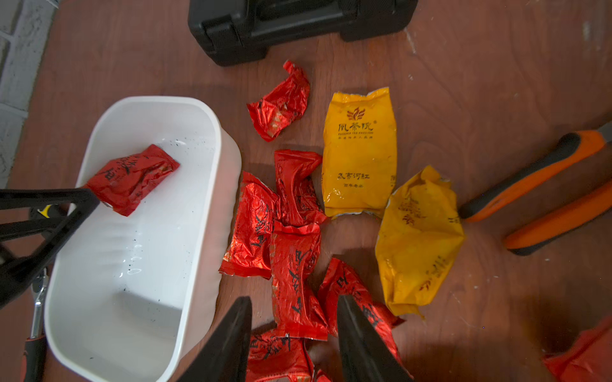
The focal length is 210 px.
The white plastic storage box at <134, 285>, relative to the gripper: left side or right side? For the white plastic storage box at <134, 285>, it's left.
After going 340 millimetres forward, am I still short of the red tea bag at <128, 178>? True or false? False.
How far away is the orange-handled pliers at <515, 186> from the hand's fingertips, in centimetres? The orange-handled pliers at <515, 186> is 19.4 centimetres away.
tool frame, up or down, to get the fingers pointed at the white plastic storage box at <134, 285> To aim directly at the white plastic storage box at <134, 285>, the end effector must shift, in its own frame, down.
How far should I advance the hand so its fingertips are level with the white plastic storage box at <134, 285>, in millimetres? The white plastic storage box at <134, 285> is 119 millimetres ahead.
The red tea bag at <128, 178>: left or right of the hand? left
